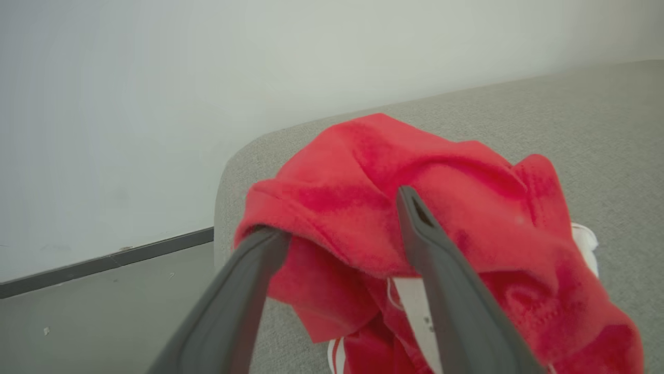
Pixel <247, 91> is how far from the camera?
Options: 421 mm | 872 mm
421 mm

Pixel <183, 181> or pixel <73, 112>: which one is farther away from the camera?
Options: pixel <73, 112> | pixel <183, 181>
pixel <183, 181>

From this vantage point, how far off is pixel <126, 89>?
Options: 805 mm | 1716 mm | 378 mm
378 mm

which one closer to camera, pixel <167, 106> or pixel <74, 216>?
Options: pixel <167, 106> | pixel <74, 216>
pixel <167, 106>

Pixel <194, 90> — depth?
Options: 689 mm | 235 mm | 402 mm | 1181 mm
402 mm

